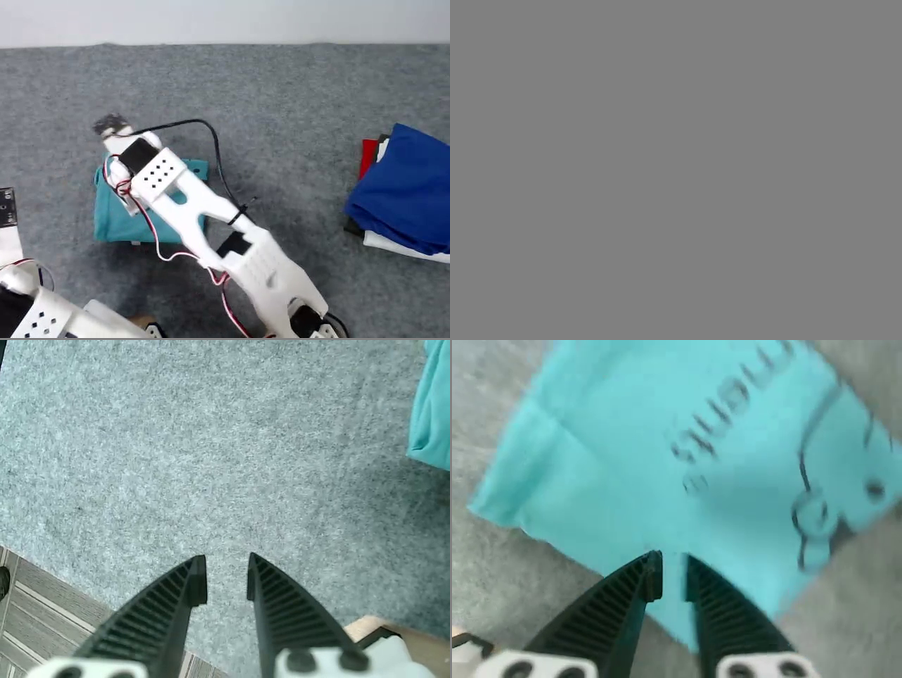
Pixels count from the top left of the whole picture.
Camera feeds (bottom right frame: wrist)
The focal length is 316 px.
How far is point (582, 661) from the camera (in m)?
0.07
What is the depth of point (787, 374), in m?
0.15
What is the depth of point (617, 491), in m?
0.16
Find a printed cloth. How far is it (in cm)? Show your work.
Position in the image: (733, 447)
Edge pixels: (542, 367), (829, 548)
Span in pixels = sqrt((829 - 542)**2 + (548 - 367)**2) = 339 px
Real span ~ 17.3 cm
Depth = focal length * real span / span in pixels = 316 * 17.3 / 339 = 16.1 cm
